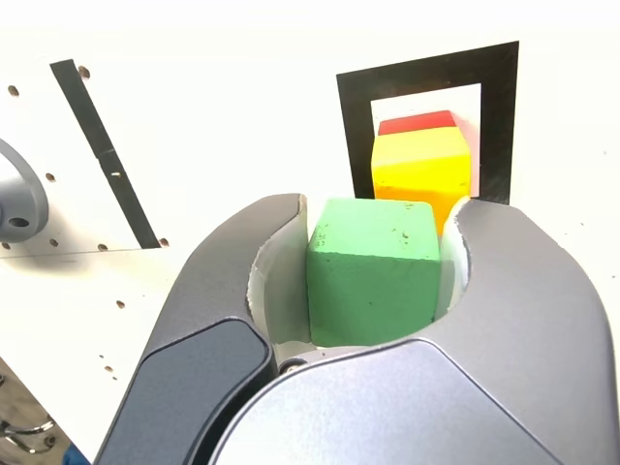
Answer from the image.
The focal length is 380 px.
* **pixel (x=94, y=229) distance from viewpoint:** 324 mm
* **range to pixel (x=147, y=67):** 241 mm
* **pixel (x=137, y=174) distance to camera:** 286 mm
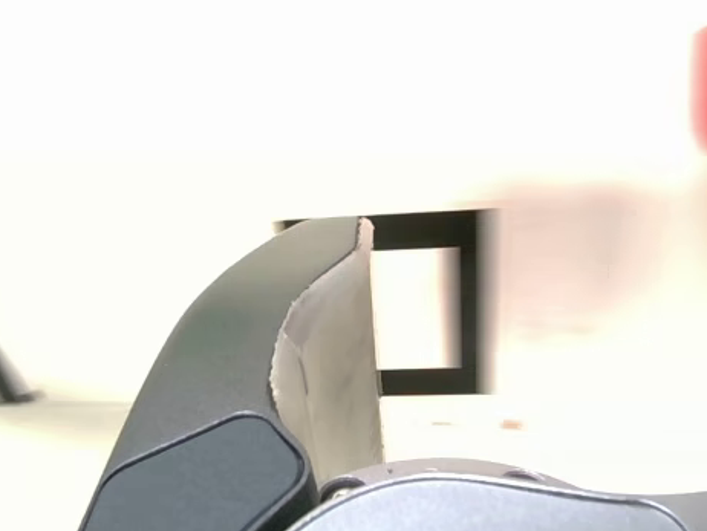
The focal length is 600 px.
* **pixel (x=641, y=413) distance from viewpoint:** 310 mm
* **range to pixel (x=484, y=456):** 336 mm
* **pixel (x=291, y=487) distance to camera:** 64 mm
